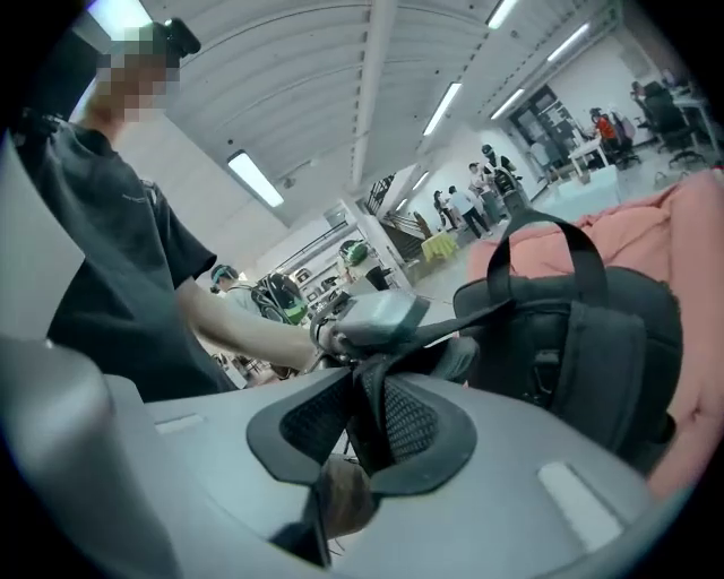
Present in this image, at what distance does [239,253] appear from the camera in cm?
318.1

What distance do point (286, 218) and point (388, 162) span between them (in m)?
2.81

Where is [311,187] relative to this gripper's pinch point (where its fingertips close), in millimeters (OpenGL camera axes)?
(-1044, 1982, -2915)

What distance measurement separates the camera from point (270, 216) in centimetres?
289.7

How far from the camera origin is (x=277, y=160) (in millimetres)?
1887

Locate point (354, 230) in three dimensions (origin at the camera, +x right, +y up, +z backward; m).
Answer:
(-0.233, 1.250, -3.793)

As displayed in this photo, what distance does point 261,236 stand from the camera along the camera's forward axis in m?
3.30

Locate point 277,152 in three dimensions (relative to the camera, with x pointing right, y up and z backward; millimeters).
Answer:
(-1145, 1745, -1761)

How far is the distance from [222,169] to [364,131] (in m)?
2.04

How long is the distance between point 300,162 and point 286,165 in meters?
0.23

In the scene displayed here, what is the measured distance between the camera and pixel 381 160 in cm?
341.1

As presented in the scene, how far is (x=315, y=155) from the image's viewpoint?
2260mm

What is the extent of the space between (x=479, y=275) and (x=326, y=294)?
10.508 ft

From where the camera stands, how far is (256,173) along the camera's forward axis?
1.48 m

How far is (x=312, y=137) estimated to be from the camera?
1875 millimetres

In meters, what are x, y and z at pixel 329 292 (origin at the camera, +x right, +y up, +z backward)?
(-0.717, -0.157, -3.432)

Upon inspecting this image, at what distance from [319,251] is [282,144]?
7.073 ft

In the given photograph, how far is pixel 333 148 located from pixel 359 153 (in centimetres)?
53.0

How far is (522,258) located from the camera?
1.124 ft
